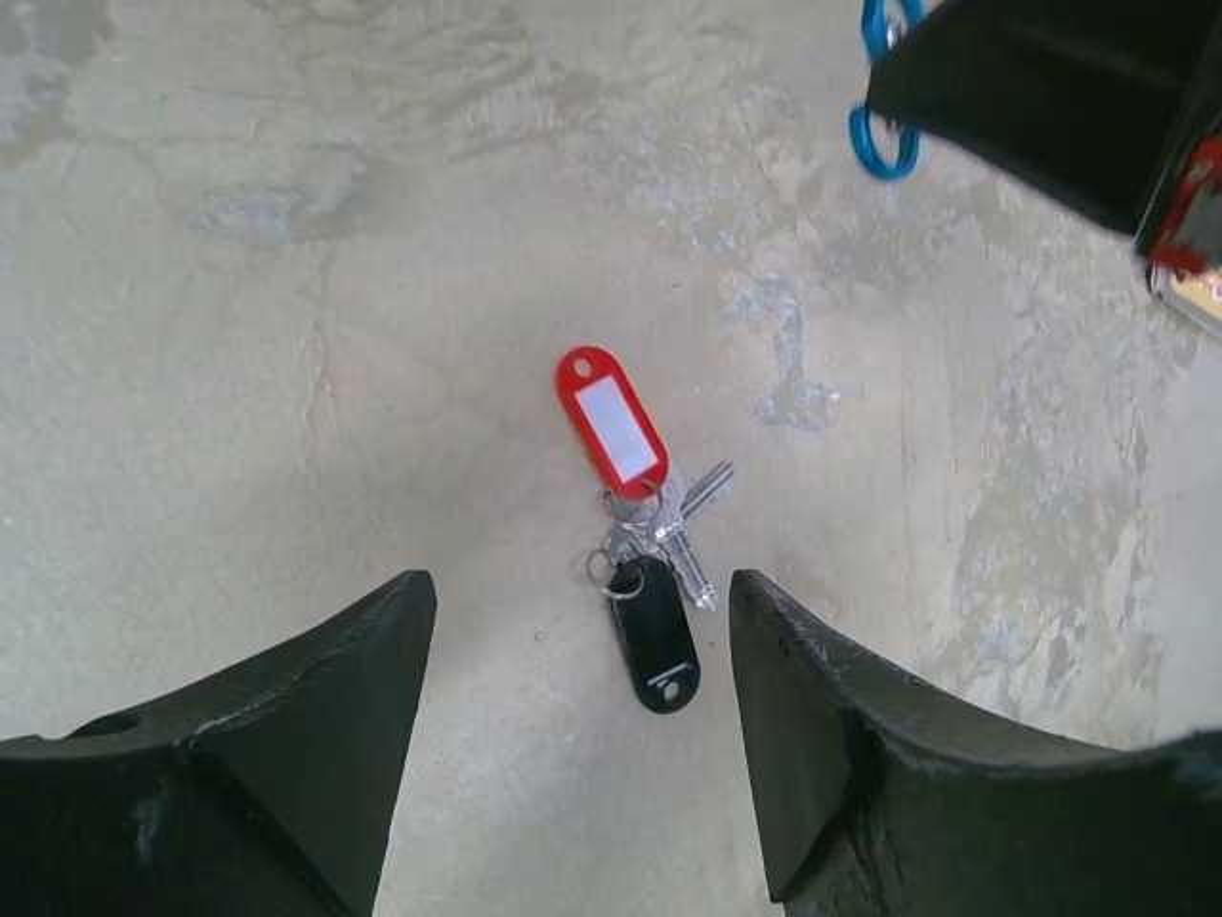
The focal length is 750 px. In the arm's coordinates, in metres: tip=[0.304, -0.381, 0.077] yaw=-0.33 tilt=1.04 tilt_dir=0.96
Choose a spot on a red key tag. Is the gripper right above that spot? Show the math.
Red key tag: pixel (596, 392)
Going straight down, the gripper lands at: (490, 585)
Offset right in the picture ≈ 0.029 m
Offset up in the picture ≈ 0.057 m
Picture right, in the arm's axes = (cos(yaw), sin(yaw)) = (cos(-0.33), sin(-0.33)) = (0.946, -0.324)
Picture up, in the arm's axes = (-sin(yaw), cos(yaw)) = (0.324, 0.946)
Move = offset right · picture right + offset up · picture up = 0.029 · (0.946, -0.324) + 0.057 · (0.324, 0.946) = (0.046, 0.045) m
Goal = tip + move = (0.304, -0.381) + (0.046, 0.045) = (0.350, -0.336) m
Length of the move = √(0.046² + 0.045²) = 0.064 m
Lined up (within 0.02 m)? 0.064 ≥ 0.02, so no
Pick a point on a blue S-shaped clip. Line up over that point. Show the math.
Blue S-shaped clip: pixel (875, 29)
Going straight down, the gripper lands at: (490, 585)
Offset right in the picture ≈ 0.065 m
Offset up in the picture ≈ 0.130 m
Picture right, in the arm's axes = (cos(yaw), sin(yaw)) = (cos(-0.33), sin(-0.33)) = (0.946, -0.324)
Picture up, in the arm's axes = (-sin(yaw), cos(yaw)) = (0.324, 0.946)
Move = offset right · picture right + offset up · picture up = 0.065 · (0.946, -0.324) + 0.130 · (0.324, 0.946) = (0.104, 0.102) m
Goal = tip + move = (0.304, -0.381) + (0.104, 0.102) = (0.408, -0.279) m
Length of the move = √(0.104² + 0.102²) = 0.146 m
Lined up to begin with (within 0.02 m)? 0.146 ≥ 0.02, so no
